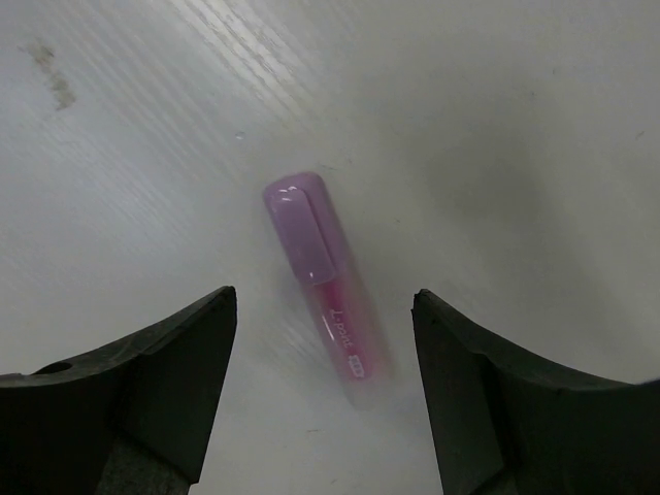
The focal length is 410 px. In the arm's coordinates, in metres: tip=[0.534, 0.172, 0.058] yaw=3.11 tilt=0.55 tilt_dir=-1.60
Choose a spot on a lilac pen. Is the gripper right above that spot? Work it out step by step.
Lilac pen: pixel (325, 284)
Where the gripper would land: (325, 273)
Error right in the picture: about -0.001 m
Error up in the picture: about -0.005 m
Picture right, in the arm's axes = (cos(yaw), sin(yaw)) = (cos(3.11), sin(3.11)) = (-1.000, 0.032)
Picture up, in the arm's axes = (-sin(yaw), cos(yaw)) = (-0.032, -1.000)
Move = error right * picture right + error up * picture up = -0.001 * (-1.000, 0.032) + (-0.005) * (-0.032, -1.000) = (0.001, 0.005) m
Target = tip + move = (0.534, 0.172) + (0.001, 0.005) = (0.535, 0.177) m
Distance to move = sqrt(0.001^2 + 0.005^2) = 0.005 m
Lined up (within 0.02 m)? 0.005 < 0.02, so yes
